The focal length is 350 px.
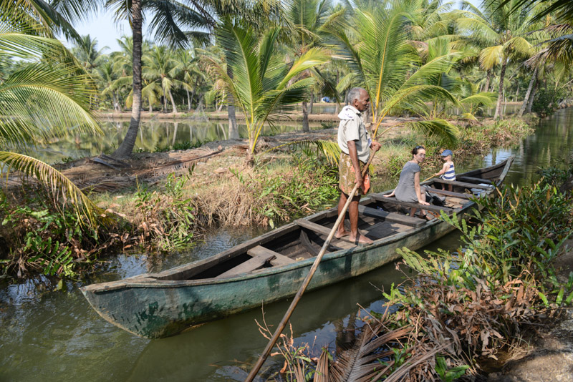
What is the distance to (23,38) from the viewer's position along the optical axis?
4195mm

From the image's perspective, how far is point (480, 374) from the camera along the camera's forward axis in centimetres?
272

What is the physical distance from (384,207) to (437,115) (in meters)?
9.93

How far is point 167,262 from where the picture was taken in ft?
17.4

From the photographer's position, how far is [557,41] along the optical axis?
743cm

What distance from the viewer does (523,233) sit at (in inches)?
135

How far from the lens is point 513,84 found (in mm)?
49594

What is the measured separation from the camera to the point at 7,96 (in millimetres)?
4094

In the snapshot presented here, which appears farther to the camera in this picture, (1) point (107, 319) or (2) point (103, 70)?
(2) point (103, 70)

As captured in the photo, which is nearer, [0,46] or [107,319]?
[107,319]

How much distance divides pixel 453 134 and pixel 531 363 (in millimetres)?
6531

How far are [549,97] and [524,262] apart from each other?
109ft

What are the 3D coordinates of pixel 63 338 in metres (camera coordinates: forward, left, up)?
(3.64, 2.29, -1.52)

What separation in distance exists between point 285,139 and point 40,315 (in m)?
12.1

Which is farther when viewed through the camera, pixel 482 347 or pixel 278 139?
pixel 278 139

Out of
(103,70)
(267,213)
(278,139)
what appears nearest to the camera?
(267,213)

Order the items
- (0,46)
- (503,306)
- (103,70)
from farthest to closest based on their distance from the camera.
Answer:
1. (103,70)
2. (0,46)
3. (503,306)

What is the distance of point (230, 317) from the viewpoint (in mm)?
3965

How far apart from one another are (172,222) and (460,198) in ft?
18.9

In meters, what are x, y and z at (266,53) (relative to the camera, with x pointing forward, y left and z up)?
(7.44, 0.41, 2.89)

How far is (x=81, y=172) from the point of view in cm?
861

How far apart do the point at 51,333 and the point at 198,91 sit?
39.7 metres

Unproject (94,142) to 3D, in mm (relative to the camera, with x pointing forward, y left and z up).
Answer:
(19375, 10467, 2641)
